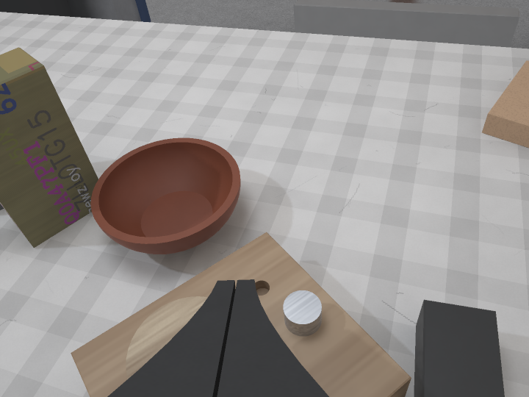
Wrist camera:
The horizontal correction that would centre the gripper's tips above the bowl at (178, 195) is 0.099 meters.
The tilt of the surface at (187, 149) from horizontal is 78°.
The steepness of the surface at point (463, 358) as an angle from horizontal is 0°.
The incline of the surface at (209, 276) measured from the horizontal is 0°.
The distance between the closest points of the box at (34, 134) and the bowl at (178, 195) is 0.008 meters.
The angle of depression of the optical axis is 46°.
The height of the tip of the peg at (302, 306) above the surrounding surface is 0.010 meters.
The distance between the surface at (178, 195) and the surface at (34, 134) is 0.085 meters.
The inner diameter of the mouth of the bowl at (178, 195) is 0.073 meters.
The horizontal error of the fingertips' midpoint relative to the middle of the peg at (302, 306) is 0.024 meters.
